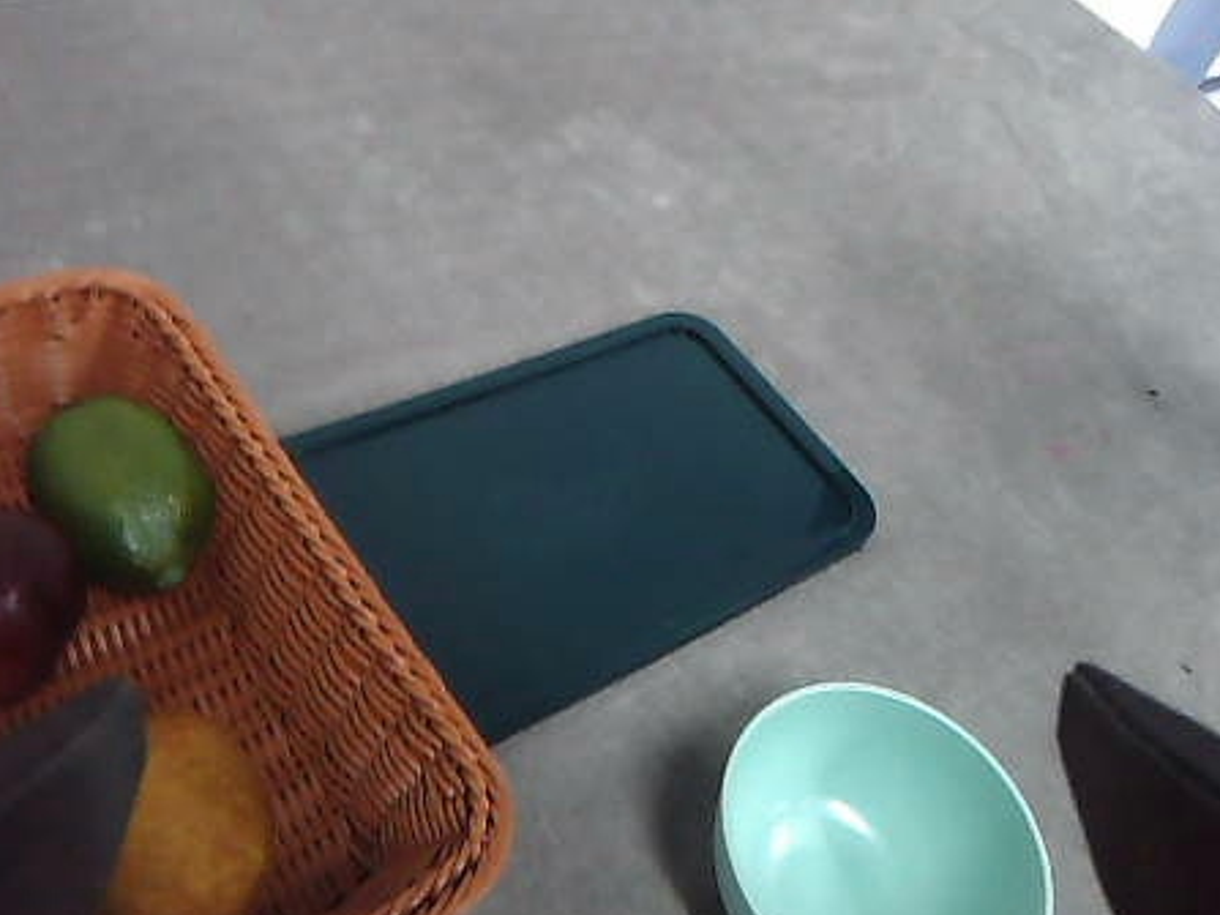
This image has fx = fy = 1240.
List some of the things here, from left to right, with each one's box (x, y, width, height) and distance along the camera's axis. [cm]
- green avocado: [27, 396, 189, 197]; 43.3 cm
- dark green tray: [284, 314, 592, 426]; 54.3 cm

